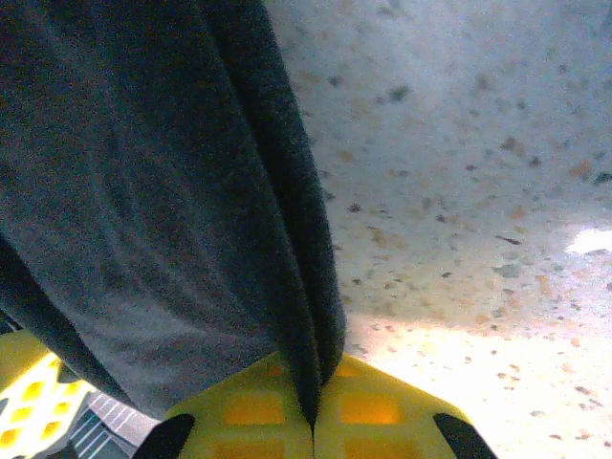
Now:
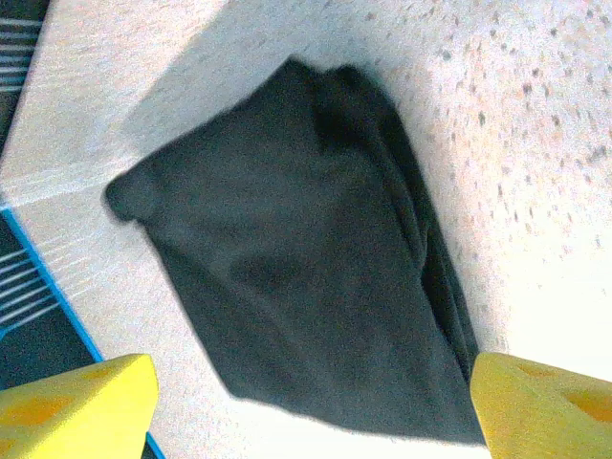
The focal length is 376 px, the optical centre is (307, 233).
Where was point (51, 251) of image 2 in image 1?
out of view
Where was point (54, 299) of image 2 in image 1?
out of view
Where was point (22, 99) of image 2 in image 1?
out of view
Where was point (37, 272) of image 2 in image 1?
out of view
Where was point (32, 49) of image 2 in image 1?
out of view
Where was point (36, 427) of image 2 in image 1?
on the gripper
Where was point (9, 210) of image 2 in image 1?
out of view
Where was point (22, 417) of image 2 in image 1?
on the gripper
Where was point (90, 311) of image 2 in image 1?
out of view
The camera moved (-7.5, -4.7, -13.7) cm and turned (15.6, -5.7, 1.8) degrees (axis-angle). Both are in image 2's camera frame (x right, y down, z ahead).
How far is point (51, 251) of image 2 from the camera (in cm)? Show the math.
In image 1: out of view, so can't triangulate
Estimated depth ≈ 56.9 cm
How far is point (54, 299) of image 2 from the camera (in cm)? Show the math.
In image 1: out of view, so can't triangulate
Estimated depth ≈ 66.7 cm
